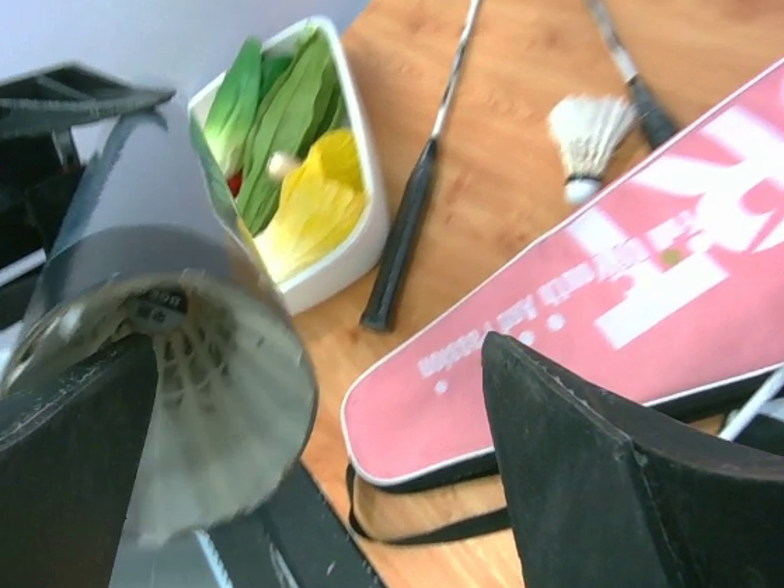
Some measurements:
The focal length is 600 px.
Question: Suppose the black handle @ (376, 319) is centered in the frame; which way should the camera turn to center the feather shuttlecock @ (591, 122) instead, left or right? Answer in JSON.
Answer: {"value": "right"}

Question: If this image were a map with north pointing down, which of the feather shuttlecock or the black handle would lie further north? Answer in JSON.
Answer: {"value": "the black handle"}

Question: Would a small pan to the left move the feather shuttlecock closer to the edge of the picture? Answer in JSON.
Answer: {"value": "yes"}

